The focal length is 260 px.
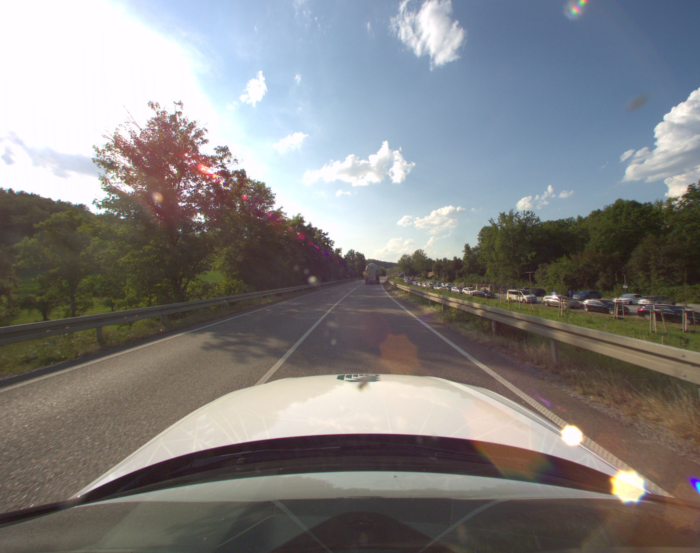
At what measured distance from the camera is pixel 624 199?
51581 millimetres

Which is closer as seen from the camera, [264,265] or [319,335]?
[319,335]

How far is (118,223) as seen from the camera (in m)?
14.8

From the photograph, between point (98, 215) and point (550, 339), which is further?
point (98, 215)

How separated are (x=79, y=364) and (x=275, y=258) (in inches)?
931

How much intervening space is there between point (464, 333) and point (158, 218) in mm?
17362

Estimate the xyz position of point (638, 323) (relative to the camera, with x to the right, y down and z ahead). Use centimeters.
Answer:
(2742, 465, 2534)

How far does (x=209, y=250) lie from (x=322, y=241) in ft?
91.3

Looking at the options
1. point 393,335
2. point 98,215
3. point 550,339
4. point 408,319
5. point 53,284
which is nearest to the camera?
point 550,339

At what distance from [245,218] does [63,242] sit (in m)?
39.9

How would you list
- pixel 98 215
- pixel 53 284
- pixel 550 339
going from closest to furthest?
pixel 550 339
pixel 98 215
pixel 53 284

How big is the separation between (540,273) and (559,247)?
11.6 m

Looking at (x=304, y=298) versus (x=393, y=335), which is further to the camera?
(x=304, y=298)

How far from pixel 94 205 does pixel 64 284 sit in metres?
38.4

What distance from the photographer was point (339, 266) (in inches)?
2330

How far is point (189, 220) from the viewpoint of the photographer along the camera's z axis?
53.1 feet

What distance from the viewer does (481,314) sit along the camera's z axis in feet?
22.7

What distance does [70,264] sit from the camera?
37.4 m

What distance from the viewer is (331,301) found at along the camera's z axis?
1683cm

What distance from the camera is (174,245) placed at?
691 inches

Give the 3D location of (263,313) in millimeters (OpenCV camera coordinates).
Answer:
(-3936, 1658, 11332)

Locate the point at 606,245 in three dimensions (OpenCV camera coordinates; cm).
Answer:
(4647, -539, 4829)

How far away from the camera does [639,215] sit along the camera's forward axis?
46995 mm
